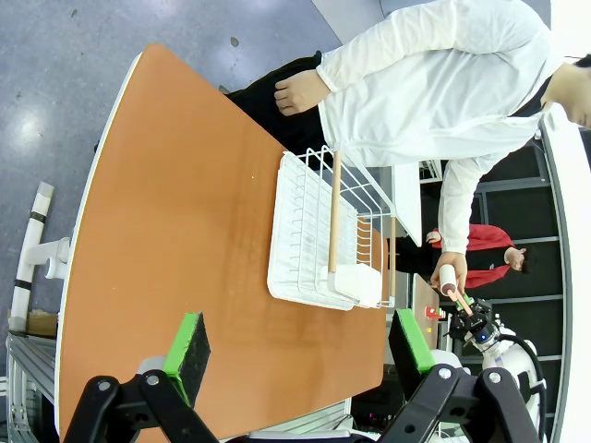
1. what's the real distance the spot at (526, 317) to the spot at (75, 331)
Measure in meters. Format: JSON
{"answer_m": 4.589}
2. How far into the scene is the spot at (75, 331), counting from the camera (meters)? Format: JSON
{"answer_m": 0.310}
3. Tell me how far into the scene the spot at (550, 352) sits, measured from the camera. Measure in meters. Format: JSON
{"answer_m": 3.092}
